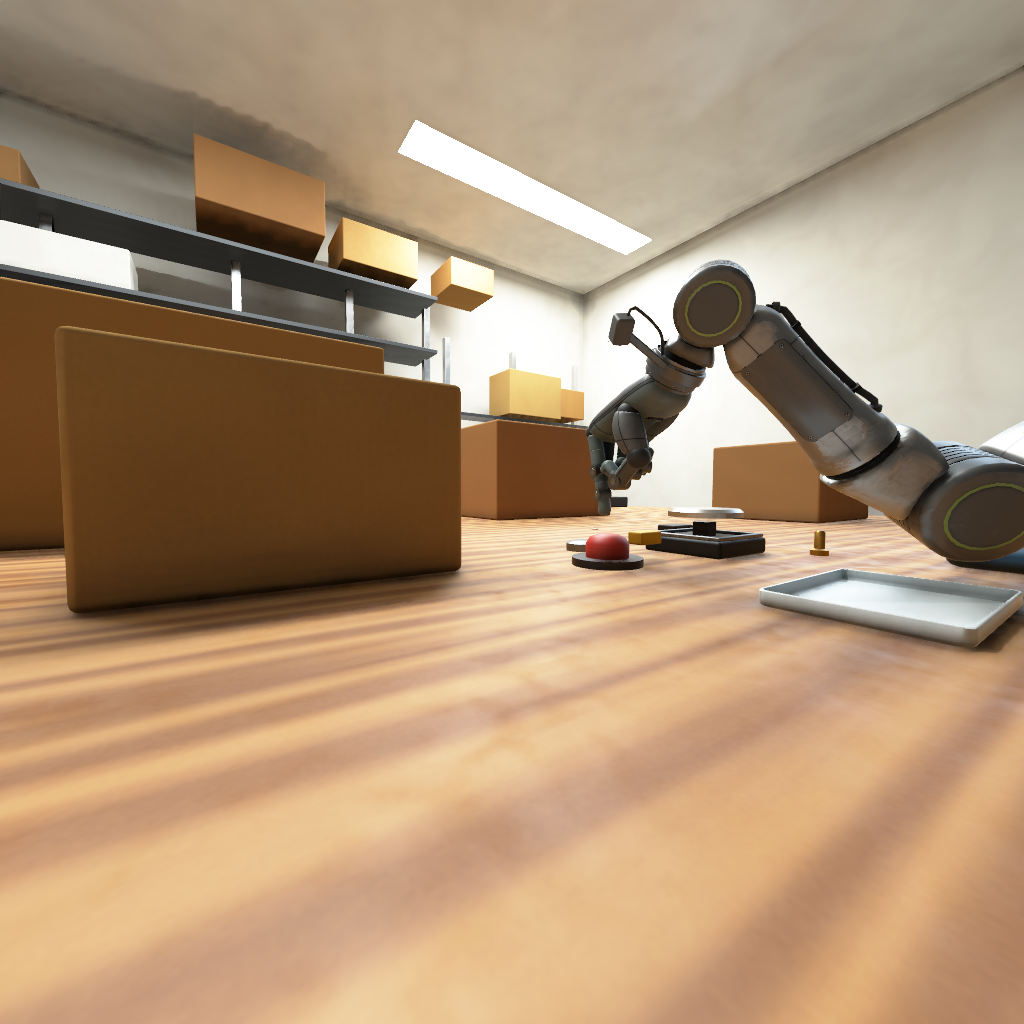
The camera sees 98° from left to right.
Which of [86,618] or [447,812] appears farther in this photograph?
[86,618]

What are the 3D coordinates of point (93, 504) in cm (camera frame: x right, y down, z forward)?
(-32.2, -0.6, 33.8)

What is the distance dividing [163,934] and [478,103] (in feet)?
11.532

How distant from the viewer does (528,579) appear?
0.478m

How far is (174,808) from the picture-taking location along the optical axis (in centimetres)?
13.4

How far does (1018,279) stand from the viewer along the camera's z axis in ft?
7.786

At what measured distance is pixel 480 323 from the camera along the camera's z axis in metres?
4.336

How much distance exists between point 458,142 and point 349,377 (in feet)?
10.895

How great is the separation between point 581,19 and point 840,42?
4.361ft

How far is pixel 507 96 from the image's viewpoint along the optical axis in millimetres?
2531

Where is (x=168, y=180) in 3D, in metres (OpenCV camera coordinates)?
(-2.301, -2.220, 2.946)

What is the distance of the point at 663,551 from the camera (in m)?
0.690

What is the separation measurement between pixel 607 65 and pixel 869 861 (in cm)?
335.5

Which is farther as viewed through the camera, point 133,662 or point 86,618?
point 86,618

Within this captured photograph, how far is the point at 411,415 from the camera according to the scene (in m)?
0.480

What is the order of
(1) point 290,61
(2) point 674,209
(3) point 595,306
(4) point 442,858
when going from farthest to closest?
(3) point 595,306, (2) point 674,209, (1) point 290,61, (4) point 442,858

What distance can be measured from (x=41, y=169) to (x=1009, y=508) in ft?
14.527

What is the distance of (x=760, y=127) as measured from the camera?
2743mm

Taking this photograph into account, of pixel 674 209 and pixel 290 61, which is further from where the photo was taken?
pixel 674 209

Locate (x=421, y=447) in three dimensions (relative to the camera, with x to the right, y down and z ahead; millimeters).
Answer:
(-100, -72, 488)

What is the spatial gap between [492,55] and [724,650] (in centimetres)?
319.8

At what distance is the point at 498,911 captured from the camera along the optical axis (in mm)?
101

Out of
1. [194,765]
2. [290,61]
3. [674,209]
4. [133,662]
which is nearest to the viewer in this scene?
[194,765]
